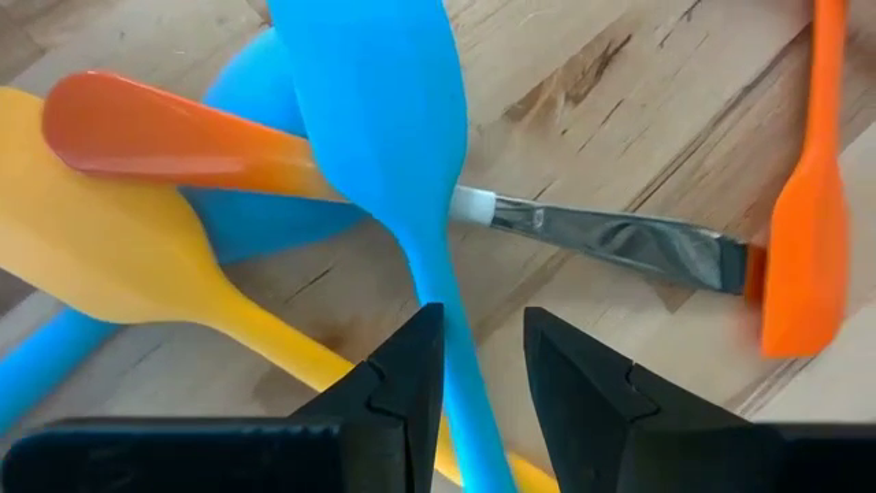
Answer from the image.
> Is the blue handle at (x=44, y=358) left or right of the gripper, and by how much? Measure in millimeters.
111 mm to the left
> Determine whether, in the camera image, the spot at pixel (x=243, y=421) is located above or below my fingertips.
below
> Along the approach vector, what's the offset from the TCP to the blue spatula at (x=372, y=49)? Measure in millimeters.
about 10 mm
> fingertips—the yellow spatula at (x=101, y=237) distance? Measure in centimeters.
about 9.1 cm
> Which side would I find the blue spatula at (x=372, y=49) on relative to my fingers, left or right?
left
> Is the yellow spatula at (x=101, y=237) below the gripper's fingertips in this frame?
no
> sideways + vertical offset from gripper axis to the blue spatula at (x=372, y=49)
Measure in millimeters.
25 mm to the left, 64 mm up
